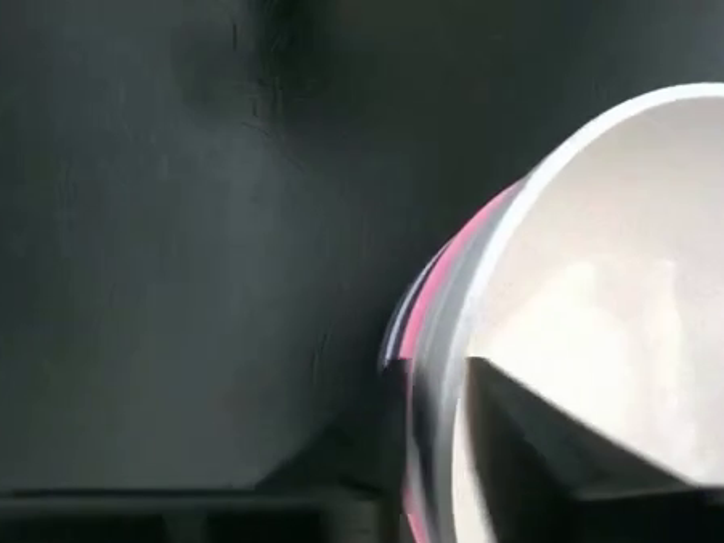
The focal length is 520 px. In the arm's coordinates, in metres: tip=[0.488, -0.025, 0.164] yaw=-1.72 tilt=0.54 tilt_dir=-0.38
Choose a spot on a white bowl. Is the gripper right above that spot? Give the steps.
White bowl: at (676, 273)
Spot straight below the gripper: (439, 384)
Gap right in the image: about 0.088 m
Gap up in the image: about 0.034 m
Image right, in the arm's axes = (cos(yaw), sin(yaw)) = (cos(-1.72), sin(-1.72)) = (-0.149, -0.989)
Image up, in the arm's axes = (-sin(yaw), cos(yaw)) = (0.989, -0.149)
Move = gap right * image right + gap up * image up = 0.088 * (-0.149, -0.989) + 0.034 * (0.989, -0.149) = (0.021, -0.092) m
New position = tip + move = (0.488, -0.025) + (0.021, -0.092) = (0.509, -0.117) m
Distance to move = sqrt(0.021^2 + (-0.092)^2) = 0.094 m
Lined up (within 0.02 m)? 0.094 >= 0.02, so no
